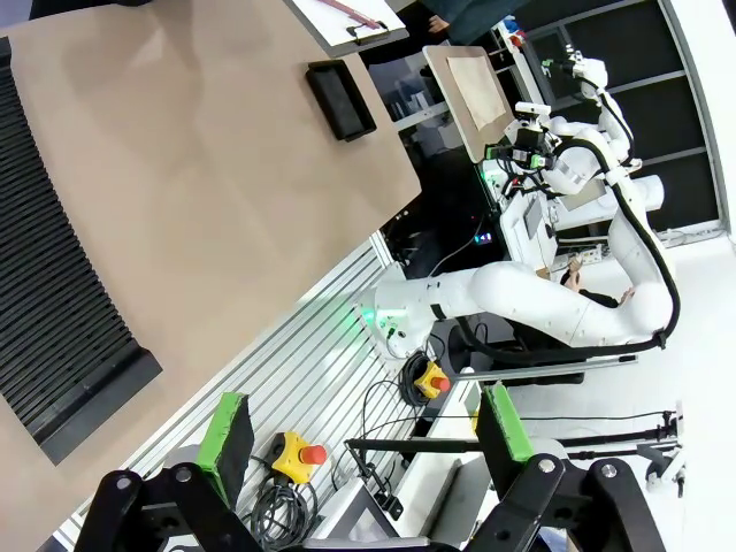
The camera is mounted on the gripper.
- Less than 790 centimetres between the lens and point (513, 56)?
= Yes.
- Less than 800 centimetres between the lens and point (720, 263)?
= Yes.
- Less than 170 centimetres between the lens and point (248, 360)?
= Yes.
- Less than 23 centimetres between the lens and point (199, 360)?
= No.
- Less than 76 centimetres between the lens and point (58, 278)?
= Yes.
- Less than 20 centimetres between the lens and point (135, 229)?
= No.
